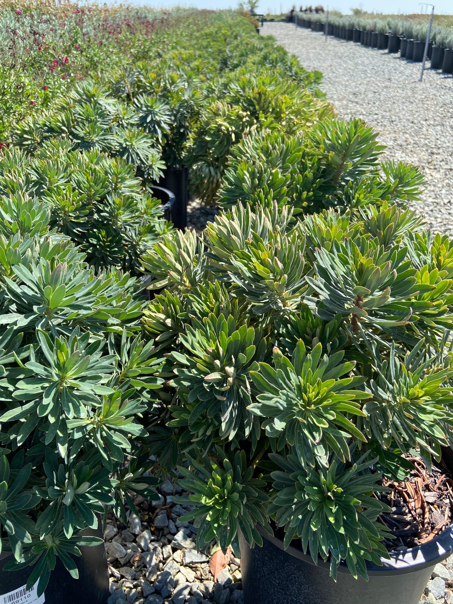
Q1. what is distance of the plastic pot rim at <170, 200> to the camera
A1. About 242.3 cm

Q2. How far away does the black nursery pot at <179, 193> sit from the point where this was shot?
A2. About 298.8 cm

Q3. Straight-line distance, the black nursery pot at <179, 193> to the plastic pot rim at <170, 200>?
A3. About 57.7 cm

